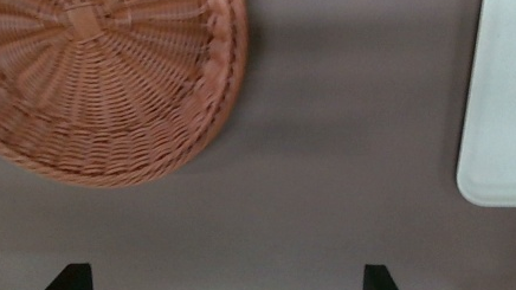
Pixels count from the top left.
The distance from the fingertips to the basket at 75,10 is 325 mm.
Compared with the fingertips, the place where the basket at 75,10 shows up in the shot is higher.
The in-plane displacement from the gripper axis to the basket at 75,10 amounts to 155 mm to the left and 111 mm up.
